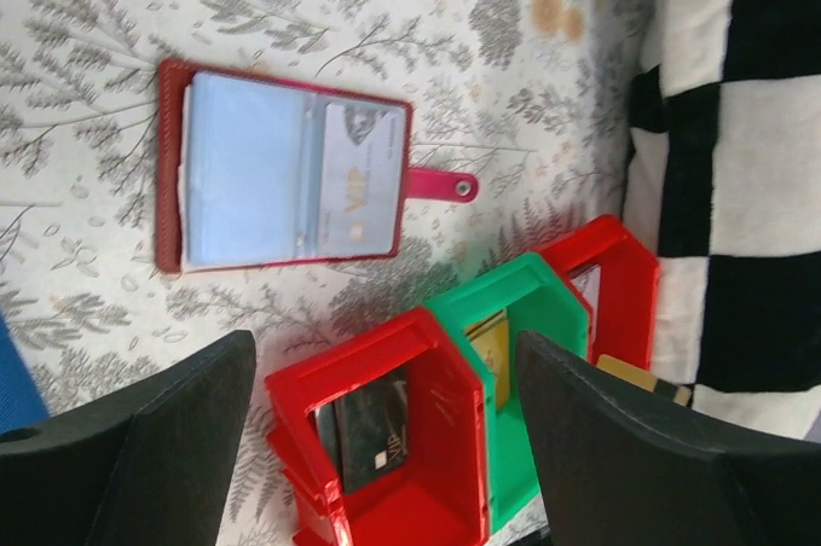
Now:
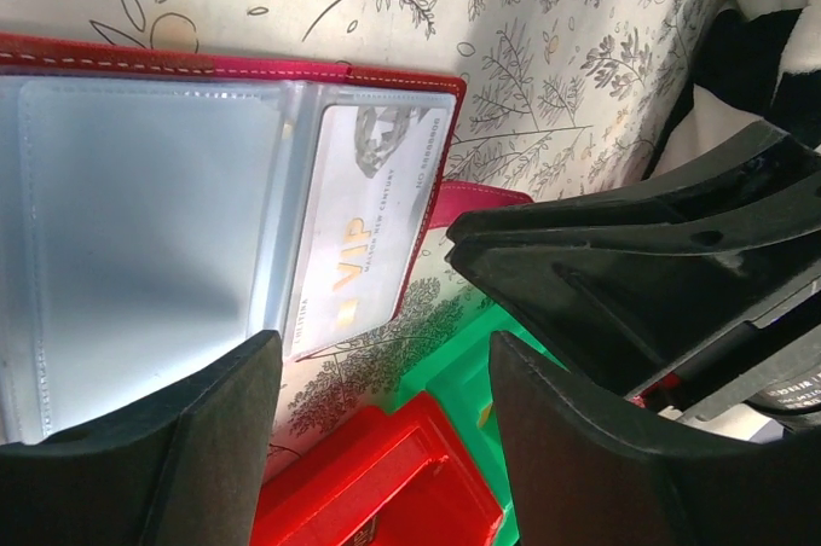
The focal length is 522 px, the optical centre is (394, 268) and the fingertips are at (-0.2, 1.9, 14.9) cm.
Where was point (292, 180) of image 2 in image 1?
[314, 140]
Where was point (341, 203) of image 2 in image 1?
[342, 157]
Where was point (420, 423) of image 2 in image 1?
[416, 319]
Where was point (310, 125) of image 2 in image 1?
[320, 112]
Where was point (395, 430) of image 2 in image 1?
[399, 323]
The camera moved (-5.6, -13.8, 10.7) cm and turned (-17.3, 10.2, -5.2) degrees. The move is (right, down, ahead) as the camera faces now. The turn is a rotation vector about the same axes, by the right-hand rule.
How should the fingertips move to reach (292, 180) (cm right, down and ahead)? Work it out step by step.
Match in image 1: (314, 140)
Lens distortion: small
Without the rotation = (314, 140) rotated by (17.3, -10.2, 5.2) degrees = (218, -71)
Parallax in y = -71 - 180 = -251 px
Pixels from centre = -71 - 268 = -339 px
Depth = (focal length * move down - pixels from centre * move ahead) / parallax = (522 * (-13.8) - (-339) * 10.7) / (-251) = (-7203.6 - (-3627.3)) / (-251) = -3576.3 / (-251) = 14.2 cm
Right of the camera = (x - centre x) * depth / focal length = (292 - 394) * 14.2 / 522 = -2.8 cm
Down from the camera = (y - centre y) * depth / focal length = (180 - 268) * 14.2 / 522 = -2.4 cm
Offset = (right, down, depth) - fingertips = (-2.8, -2.4, 14.2) - (-0.2, 1.9, 14.9) = (-2.6, -4.3, -0.7) cm
Between the fingers? no
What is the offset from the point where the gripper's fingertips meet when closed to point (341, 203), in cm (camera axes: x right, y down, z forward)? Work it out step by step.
Match in image 1: (342, 157)
Lens distortion: small
Without the rotation = (342, 157) rotated by (17.3, -10.2, 5.2) degrees = (252, -43)
Parallax in y = -43 - 203 = -246 px
Pixels from centre = -43 - 268 = -311 px
Depth = (focal length * move down - pixels from centre * move ahead) / parallax = (522 * (-13.8) - (-311) * 10.7) / (-246) = (-7203.6 - (-3327.7)) / (-246) = -3875.9 / (-246) = 15.8 cm
Right of the camera = (x - centre x) * depth / focal length = (341 - 394) * 15.8 / 522 = -1.6 cm
Down from the camera = (y - centre y) * depth / focal length = (203 - 268) * 15.8 / 522 = -2.0 cm
Offset = (right, down, depth) - fingertips = (-1.6, -2.0, 15.8) - (-0.2, 1.9, 14.9) = (-1.4, -3.9, 0.9) cm
Between the fingers? no
